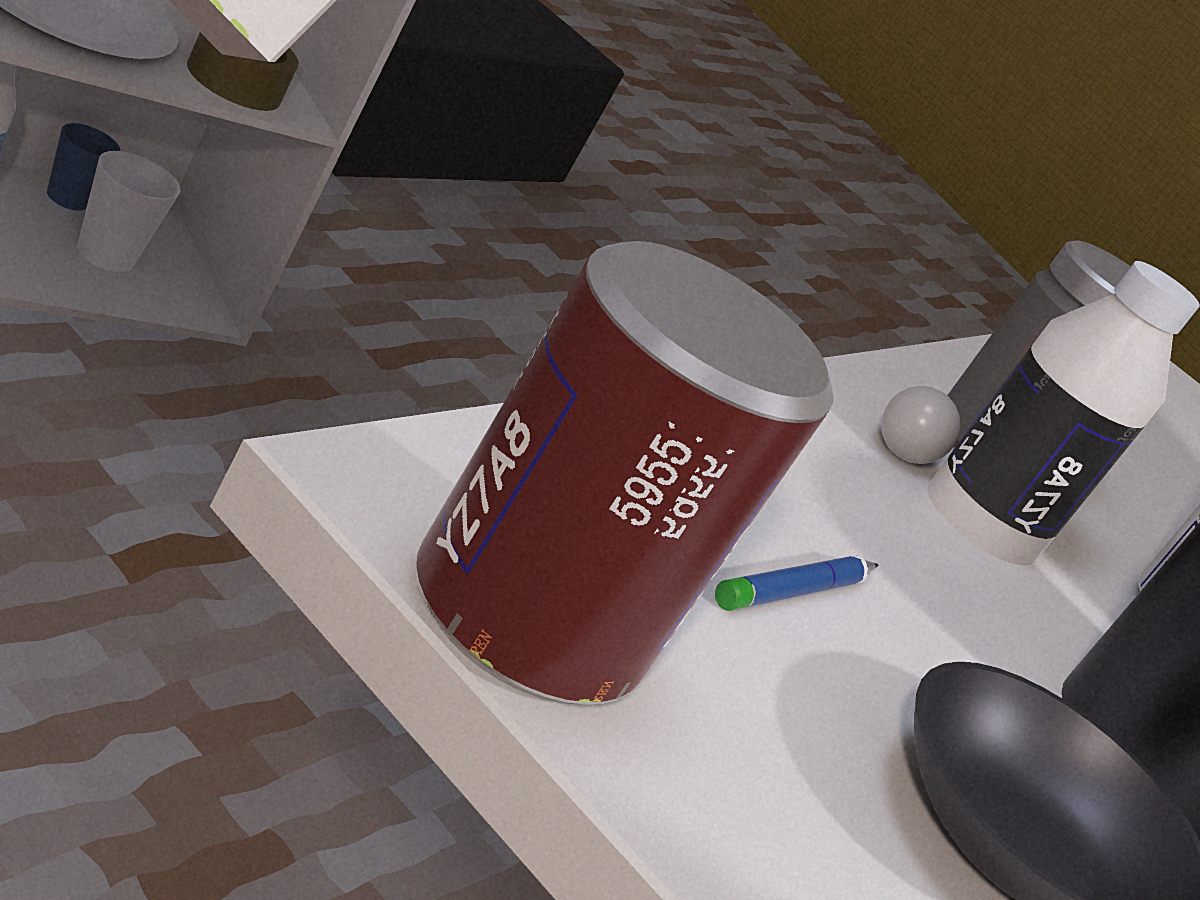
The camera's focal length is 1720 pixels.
Judging from the image, how far is the ball at (920,424) from the pen at (791,582)? In millimeters, please. Reply in plain English.
Answer:
approx 164 mm
Could you check which is nearer to the camera, the ball at (920,424) or the pen at (791,582)? Reply in plain English.
Answer:
The pen is in front.
What's the depth of the bottle at (1063,417) in this frame? In millimeters, please. Reply in plain English.
Answer:
About 671 mm from the camera.
What is the depth value of the bowl at (1046,793)? In millimeters, please. Reply in plain English.
Answer:
554 mm or so.
is the point at (918,825) closer than 300 mm to the camera
Yes or no?
Answer:
no
For this image, is the point at (565,13) less than 2000 mm away from the camera? Yes or no?
Answer:
no
